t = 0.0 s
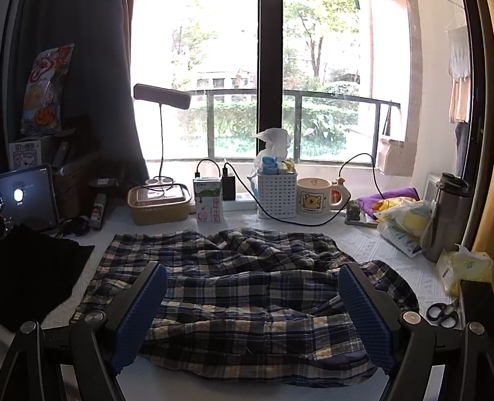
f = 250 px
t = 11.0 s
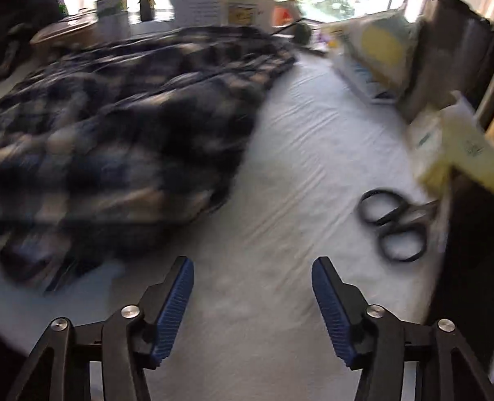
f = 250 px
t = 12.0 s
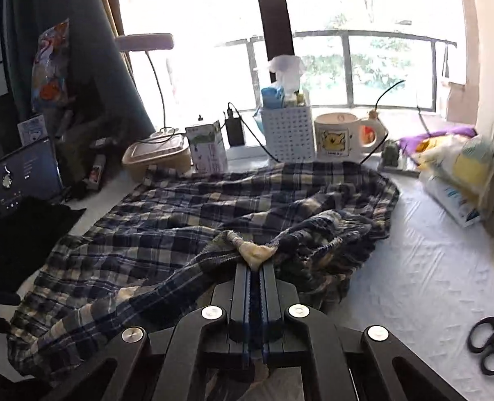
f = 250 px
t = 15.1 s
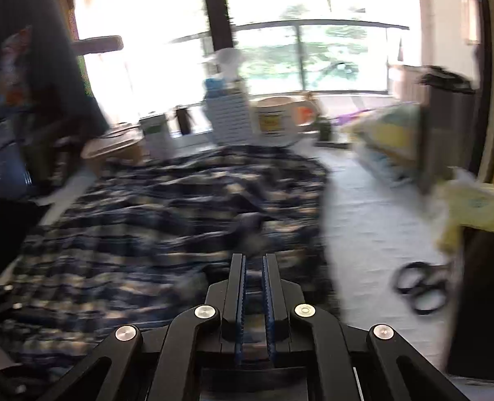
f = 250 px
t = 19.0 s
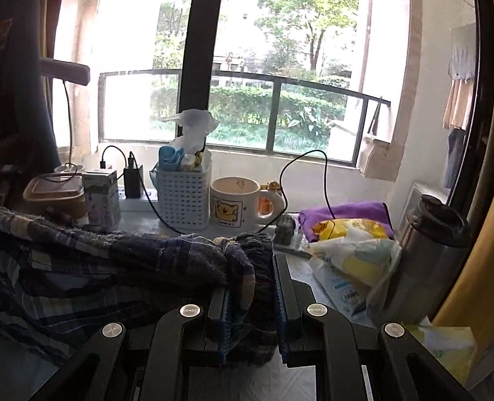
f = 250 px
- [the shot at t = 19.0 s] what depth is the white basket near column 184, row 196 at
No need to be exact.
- 44 centimetres
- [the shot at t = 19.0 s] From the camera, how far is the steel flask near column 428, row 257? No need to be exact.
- 20 centimetres
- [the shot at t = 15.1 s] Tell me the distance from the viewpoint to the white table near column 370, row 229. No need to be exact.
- 26 centimetres
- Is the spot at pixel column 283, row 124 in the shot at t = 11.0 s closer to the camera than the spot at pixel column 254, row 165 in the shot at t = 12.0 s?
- yes
